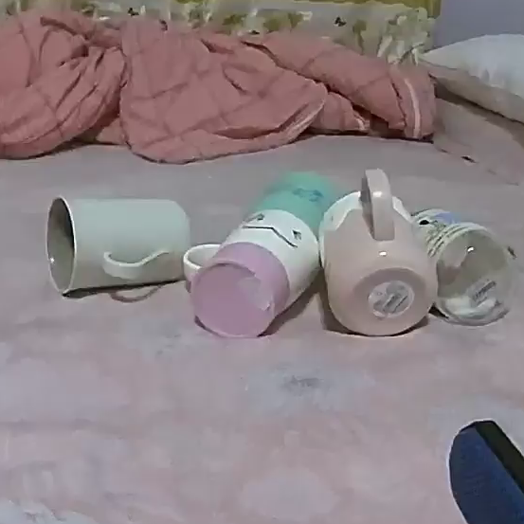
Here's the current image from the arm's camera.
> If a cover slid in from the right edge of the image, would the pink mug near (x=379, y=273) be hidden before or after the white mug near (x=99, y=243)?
before
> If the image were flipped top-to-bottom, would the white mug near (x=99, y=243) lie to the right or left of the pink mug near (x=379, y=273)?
left
